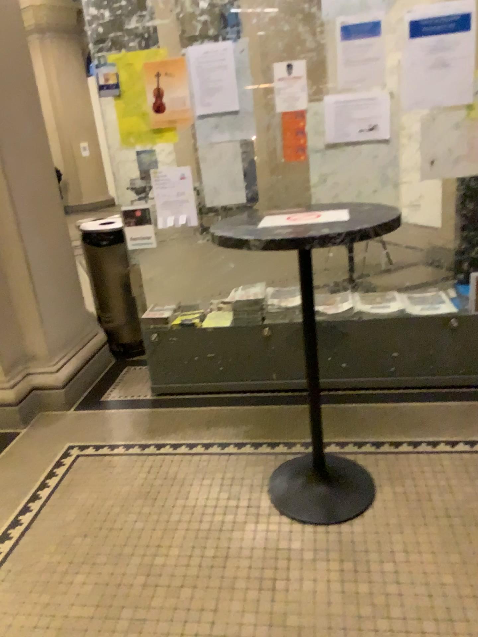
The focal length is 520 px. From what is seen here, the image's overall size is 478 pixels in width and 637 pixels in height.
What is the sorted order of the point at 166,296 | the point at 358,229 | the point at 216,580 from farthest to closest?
the point at 166,296
the point at 216,580
the point at 358,229

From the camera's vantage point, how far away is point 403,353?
2828 millimetres

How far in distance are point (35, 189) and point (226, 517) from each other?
2.09 meters

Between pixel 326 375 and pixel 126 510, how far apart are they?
4.32ft

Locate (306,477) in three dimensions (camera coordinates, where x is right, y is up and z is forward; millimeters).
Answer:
(288, -700, 2207)

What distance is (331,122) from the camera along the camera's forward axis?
8.07ft

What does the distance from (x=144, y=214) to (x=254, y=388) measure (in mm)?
1142

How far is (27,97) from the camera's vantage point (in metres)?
2.93

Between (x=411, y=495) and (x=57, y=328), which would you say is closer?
(x=411, y=495)

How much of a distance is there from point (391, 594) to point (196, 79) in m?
2.25

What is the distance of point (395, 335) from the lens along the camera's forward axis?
9.23ft

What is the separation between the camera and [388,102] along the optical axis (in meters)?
2.40

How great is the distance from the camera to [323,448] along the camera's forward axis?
2410mm

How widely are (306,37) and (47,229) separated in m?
1.79

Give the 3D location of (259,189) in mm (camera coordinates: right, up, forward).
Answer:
(107, 620, 2656)

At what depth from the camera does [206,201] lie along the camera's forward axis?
8.86ft

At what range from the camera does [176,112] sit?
2551mm

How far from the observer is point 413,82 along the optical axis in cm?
236

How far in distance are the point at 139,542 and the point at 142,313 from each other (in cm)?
133

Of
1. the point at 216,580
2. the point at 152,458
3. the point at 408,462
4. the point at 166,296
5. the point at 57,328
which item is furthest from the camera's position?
the point at 57,328

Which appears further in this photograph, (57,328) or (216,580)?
(57,328)

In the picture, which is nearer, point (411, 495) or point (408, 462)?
point (411, 495)

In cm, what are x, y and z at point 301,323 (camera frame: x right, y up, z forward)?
(28, -5, 229)
